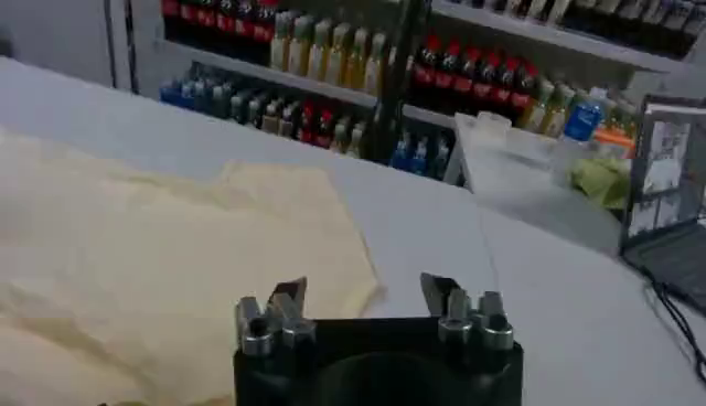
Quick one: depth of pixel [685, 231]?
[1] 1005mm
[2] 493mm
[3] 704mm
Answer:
3
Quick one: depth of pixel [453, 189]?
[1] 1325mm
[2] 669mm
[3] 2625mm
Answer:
2
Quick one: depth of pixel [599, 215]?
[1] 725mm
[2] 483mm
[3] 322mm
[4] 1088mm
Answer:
1
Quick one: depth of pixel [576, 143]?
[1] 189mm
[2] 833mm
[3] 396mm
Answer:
2
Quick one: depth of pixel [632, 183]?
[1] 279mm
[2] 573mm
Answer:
2
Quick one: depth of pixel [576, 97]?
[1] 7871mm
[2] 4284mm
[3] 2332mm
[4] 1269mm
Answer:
4
